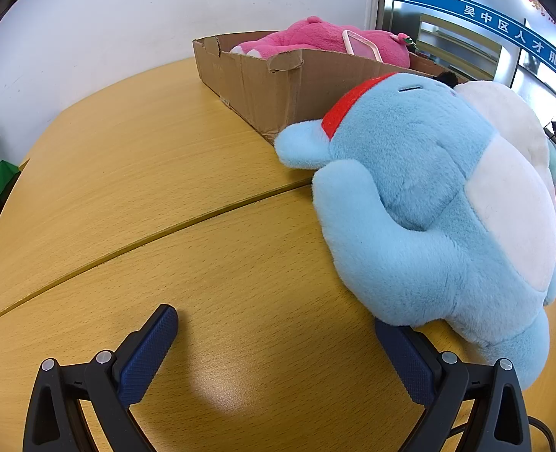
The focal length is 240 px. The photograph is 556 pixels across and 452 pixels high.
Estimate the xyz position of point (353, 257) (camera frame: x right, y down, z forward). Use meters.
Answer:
(0.026, 0.011, 0.077)

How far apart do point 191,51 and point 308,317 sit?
0.831 m

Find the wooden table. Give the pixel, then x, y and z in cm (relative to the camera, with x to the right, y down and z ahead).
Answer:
(135, 188), at (-12.6, -3.5, 17.9)

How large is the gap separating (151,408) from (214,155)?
20.1 cm

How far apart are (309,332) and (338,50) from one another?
30.6 cm

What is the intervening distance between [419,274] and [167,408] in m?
0.128

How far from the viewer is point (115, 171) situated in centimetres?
19.8

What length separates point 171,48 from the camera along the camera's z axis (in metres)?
0.534

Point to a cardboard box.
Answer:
[280,84]

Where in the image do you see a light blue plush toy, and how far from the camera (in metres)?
(425, 218), 0.079 metres

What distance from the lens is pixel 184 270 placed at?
13.2 cm

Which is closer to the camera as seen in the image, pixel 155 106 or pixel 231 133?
pixel 231 133

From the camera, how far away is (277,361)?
10.1 centimetres

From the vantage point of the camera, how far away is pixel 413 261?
0.226ft

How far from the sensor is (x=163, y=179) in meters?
0.185

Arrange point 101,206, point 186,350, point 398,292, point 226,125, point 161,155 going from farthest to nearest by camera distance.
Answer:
point 226,125, point 161,155, point 101,206, point 186,350, point 398,292

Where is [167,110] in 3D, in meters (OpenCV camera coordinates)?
(-0.160, -0.169, 0.285)

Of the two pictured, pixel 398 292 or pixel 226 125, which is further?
pixel 226 125

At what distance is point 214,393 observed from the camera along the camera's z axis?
9.0cm

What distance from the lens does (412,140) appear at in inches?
3.07
